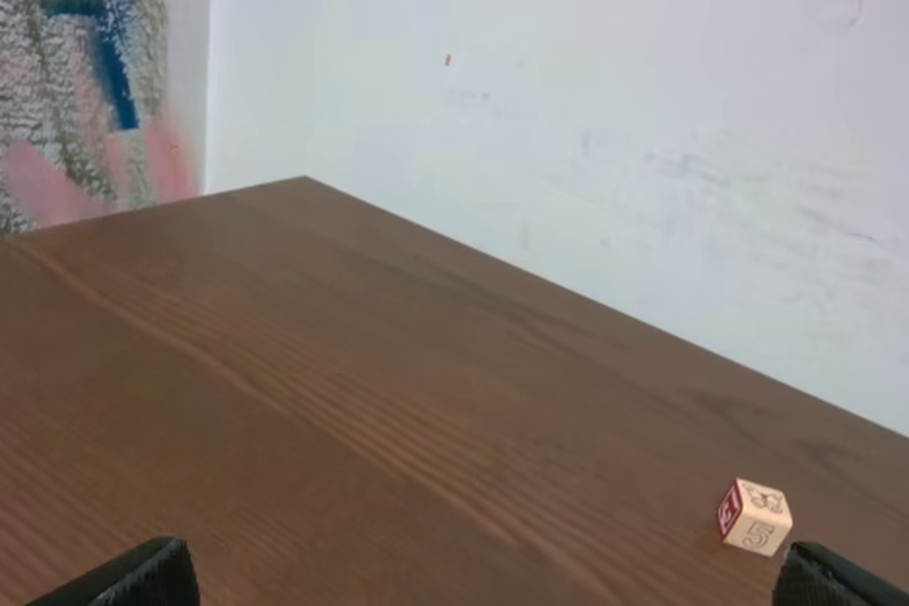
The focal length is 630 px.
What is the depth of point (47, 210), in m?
0.736
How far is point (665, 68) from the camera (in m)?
0.579
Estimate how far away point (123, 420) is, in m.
0.350
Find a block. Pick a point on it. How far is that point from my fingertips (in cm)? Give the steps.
Where the fingertips would meet: pixel (474, 574), depth ≈ 9.5 cm
Block: pixel (754, 513), depth ≈ 36.6 cm
Ahead = object depth - fingertip depth = 36.6 - 9.5 = 27.1 cm
Right of the fingertips ≈ 16.0 cm
Down from the fingertips ≈ 6.1 cm
Distance = sqrt(ahead^2 + right^2 + down^2) = sqrt(27.1^2 + 16.0^2 + 6.1^2) = 32.1 cm
